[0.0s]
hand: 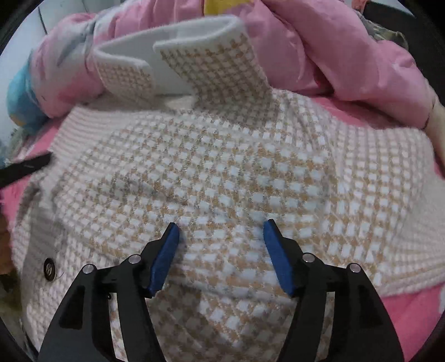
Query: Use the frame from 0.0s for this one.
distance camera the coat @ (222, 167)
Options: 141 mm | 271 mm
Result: 141 mm
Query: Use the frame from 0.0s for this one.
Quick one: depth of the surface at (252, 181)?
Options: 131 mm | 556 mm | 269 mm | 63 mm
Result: 131 mm
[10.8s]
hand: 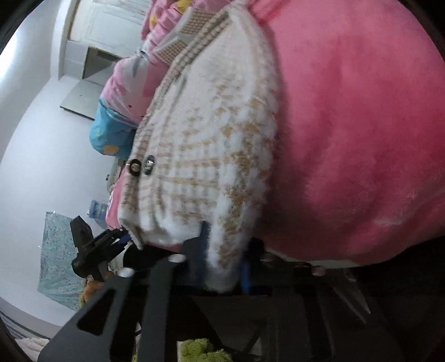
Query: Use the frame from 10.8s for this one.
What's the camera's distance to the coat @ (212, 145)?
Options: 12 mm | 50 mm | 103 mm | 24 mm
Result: 103 mm
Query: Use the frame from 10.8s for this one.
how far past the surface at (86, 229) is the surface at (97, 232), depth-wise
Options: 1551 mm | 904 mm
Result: 1551 mm
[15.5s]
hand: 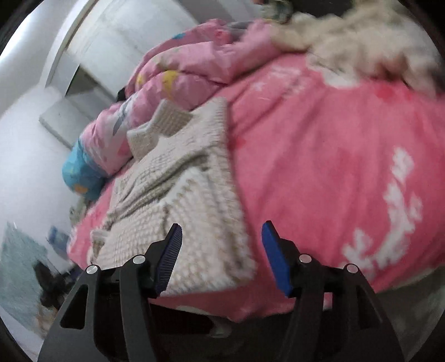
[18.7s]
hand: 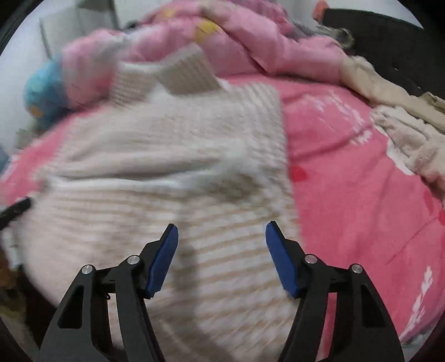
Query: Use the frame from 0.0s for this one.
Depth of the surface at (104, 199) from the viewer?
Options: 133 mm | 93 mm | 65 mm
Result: 133 mm
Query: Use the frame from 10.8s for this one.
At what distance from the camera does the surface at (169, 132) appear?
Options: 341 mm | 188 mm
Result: 188 mm
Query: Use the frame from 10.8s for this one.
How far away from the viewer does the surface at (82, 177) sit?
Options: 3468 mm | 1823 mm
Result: 1823 mm
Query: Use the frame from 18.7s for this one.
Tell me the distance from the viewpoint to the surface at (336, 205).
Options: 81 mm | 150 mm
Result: 150 mm
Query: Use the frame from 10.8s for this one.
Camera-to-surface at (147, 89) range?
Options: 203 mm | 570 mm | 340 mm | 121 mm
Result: 570 mm
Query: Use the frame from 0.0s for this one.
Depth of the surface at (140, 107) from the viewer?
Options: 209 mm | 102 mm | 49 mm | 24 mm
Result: 209 mm
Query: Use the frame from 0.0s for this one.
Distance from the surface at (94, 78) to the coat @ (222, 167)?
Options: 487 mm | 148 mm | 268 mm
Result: 268 mm
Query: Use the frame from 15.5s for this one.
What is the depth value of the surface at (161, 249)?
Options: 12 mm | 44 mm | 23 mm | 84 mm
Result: 84 mm
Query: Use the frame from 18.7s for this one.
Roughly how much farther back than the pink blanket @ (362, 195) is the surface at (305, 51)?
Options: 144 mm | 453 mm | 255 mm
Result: 144 mm
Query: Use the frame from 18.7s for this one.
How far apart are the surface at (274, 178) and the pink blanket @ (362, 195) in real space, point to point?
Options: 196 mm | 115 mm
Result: 115 mm
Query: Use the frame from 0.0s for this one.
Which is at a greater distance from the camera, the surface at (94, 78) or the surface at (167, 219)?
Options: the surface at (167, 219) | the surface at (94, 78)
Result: the surface at (94, 78)
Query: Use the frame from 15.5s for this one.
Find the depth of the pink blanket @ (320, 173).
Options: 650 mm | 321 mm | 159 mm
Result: 159 mm
